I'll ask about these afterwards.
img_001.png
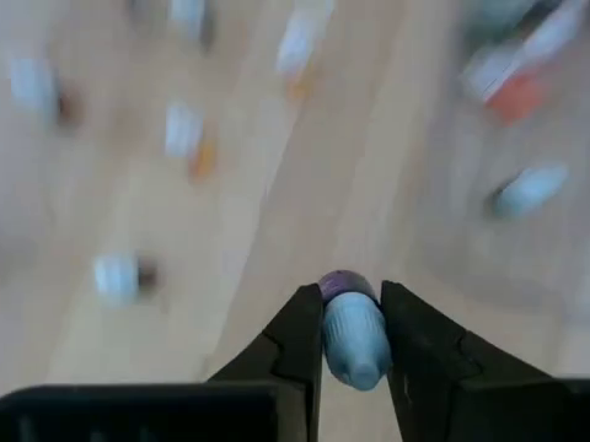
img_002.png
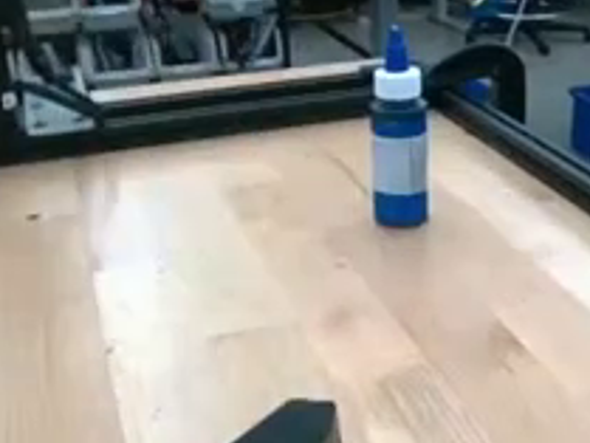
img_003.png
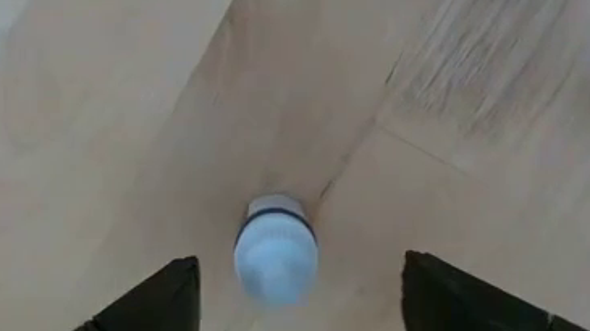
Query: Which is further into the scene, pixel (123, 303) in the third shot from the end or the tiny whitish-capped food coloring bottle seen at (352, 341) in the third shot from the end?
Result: pixel (123, 303) in the third shot from the end
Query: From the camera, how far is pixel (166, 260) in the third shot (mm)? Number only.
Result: 137
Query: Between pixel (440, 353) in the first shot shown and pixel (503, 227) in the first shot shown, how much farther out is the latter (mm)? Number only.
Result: 174
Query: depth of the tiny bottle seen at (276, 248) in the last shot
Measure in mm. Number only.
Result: 102
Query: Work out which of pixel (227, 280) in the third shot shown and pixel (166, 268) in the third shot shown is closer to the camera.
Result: pixel (166, 268) in the third shot shown
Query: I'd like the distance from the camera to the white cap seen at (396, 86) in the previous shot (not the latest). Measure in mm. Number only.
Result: 540
